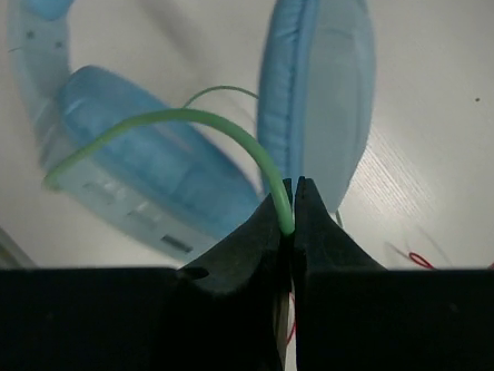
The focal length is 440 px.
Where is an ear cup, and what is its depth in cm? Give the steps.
Position in the image: (293, 25)
Edges: (261, 80), (306, 84)
Apparent span = sqrt((306 - 261)**2 + (84 - 80)**2) = 45 px
Physical span ~ 2.2 cm
Depth = focal length * physical span / apparent span = 440 * 2.2 / 45 = 21.5 cm
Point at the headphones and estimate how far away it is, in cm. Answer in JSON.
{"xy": [159, 182], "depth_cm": 20.5}
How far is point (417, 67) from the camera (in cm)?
50.4
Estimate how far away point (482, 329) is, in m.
0.03
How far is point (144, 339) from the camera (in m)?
0.03
